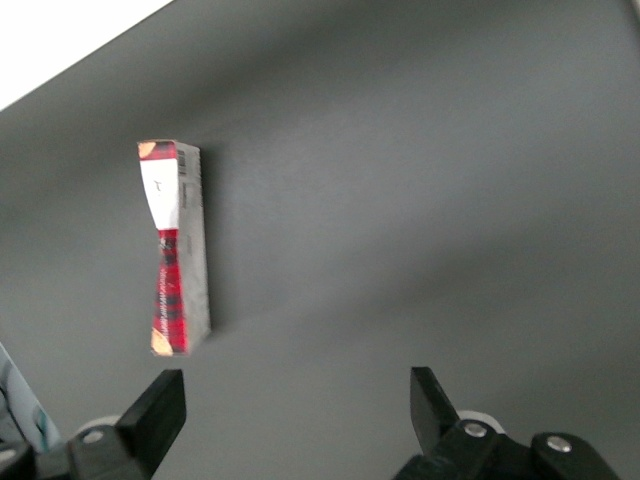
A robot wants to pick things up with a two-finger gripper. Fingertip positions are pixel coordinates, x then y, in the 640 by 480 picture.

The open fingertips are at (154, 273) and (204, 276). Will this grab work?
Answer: Yes

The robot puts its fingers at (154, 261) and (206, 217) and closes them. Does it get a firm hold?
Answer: Yes

